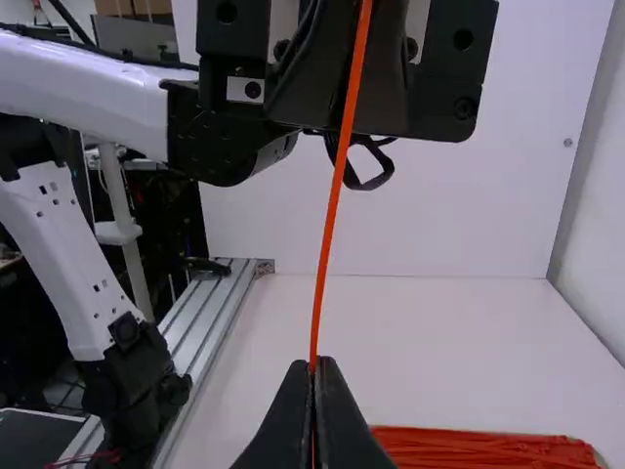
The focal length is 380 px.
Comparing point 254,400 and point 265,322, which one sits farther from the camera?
point 265,322

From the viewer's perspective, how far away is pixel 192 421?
0.524 m

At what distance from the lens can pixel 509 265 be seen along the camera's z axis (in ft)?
2.708

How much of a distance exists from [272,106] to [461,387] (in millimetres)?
575

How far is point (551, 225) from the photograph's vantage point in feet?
2.563

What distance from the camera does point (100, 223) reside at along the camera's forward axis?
1.089 m

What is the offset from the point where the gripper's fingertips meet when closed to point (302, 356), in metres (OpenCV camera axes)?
(-0.020, 0.160, 0.542)

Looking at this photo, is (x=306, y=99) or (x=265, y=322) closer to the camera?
(x=306, y=99)

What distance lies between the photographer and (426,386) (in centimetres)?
57.5

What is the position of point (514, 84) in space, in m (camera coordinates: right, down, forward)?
(0.358, -0.276, 0.677)

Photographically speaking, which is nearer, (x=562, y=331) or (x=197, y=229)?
(x=562, y=331)

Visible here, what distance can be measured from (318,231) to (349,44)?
0.743 meters

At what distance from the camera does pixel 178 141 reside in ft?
0.778

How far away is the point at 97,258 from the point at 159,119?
217 millimetres

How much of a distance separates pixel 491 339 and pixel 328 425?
693mm

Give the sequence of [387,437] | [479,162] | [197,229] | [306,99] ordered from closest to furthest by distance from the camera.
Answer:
[306,99], [387,437], [479,162], [197,229]

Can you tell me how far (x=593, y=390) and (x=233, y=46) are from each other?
680 millimetres

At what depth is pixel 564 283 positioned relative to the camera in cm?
79.7

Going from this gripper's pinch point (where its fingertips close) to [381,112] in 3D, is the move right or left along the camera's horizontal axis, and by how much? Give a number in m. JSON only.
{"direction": "right", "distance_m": 0.019}

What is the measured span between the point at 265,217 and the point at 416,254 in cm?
33.8

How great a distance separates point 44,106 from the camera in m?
0.275

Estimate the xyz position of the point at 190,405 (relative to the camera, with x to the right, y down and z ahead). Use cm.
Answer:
(-17.4, 23.5, 53.8)

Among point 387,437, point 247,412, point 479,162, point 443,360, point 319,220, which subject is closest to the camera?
point 387,437

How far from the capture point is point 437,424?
0.513 metres

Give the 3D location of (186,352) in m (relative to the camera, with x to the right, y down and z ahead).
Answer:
(-0.201, 0.178, 0.600)

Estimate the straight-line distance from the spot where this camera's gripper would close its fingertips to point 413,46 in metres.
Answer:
0.102

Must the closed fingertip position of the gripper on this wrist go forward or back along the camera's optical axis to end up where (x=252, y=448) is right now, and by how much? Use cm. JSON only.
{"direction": "back", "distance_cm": 3.8}
